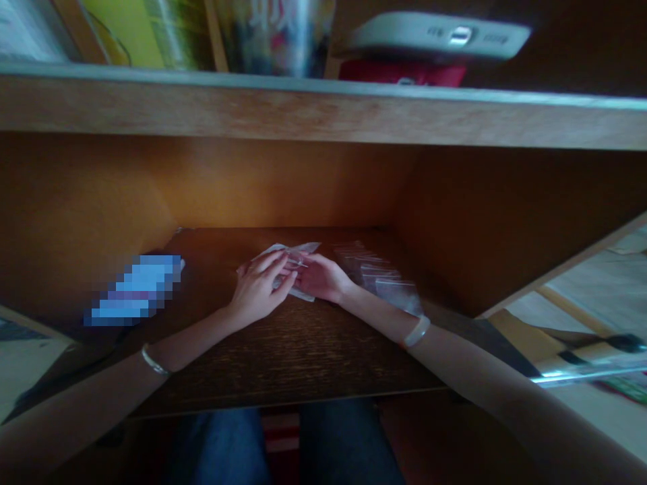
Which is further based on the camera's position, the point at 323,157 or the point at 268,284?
the point at 323,157

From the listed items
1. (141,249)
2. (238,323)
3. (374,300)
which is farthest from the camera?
(141,249)

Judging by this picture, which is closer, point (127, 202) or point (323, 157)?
point (127, 202)

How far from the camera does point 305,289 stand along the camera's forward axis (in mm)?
367

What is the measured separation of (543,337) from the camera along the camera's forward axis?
45.1 centimetres

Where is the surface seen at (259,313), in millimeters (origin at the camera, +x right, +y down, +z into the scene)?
(-89, 131, 287)

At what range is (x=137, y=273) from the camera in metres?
0.321

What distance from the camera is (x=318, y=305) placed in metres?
0.355

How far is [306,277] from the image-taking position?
37.8 cm

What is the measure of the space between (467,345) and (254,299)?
0.270 meters

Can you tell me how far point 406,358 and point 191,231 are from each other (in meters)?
0.557

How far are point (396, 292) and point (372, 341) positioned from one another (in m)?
0.117

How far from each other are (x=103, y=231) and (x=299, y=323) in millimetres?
339

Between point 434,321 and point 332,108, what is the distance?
40.2 cm

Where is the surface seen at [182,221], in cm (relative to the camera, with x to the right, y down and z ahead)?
(-35.7, -7.0, 51.5)

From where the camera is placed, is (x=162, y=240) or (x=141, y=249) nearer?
(x=141, y=249)

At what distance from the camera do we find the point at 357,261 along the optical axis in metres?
0.445

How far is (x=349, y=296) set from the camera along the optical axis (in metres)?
0.328

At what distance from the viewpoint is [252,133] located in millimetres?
103

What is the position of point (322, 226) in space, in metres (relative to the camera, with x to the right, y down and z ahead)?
(-0.005, -0.059, 0.603)

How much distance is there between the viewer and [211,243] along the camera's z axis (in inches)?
19.31

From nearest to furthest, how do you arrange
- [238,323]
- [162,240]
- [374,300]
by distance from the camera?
1. [238,323]
2. [374,300]
3. [162,240]

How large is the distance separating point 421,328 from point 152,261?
0.438 m
